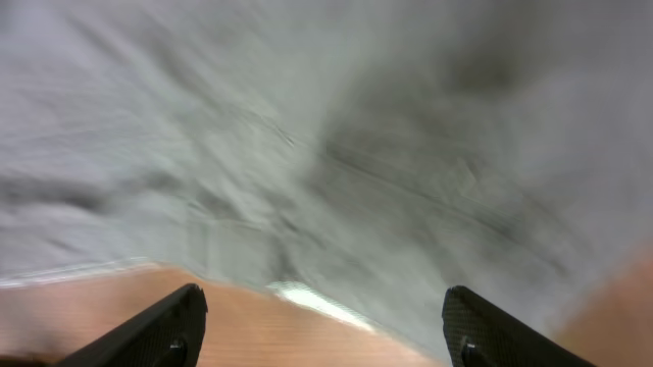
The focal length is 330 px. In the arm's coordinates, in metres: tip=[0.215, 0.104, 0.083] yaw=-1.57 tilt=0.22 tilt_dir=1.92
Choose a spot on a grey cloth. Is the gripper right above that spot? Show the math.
Grey cloth: at (382, 151)
Where the gripper would land: (361, 165)
Error right in the image ≈ 0.010 m
Error up in the image ≈ 0.009 m
Image right, in the arm's axes = (cos(yaw), sin(yaw)) = (cos(-1.57), sin(-1.57)) = (0.001, -1.000)
Image up, in the arm's axes = (-sin(yaw), cos(yaw)) = (1.000, 0.001)
Move = error right × image right + error up × image up = 0.010 × (0.001, -1.000) + 0.009 × (1.000, 0.001) = (0.009, -0.010) m
Goal = tip + move = (0.215, 0.104) + (0.009, -0.010) = (0.224, 0.094) m
Distance to move = √(0.009² + (-0.010)²) = 0.013 m
Lined up (within 0.02 m)? 0.013 < 0.02, so yes
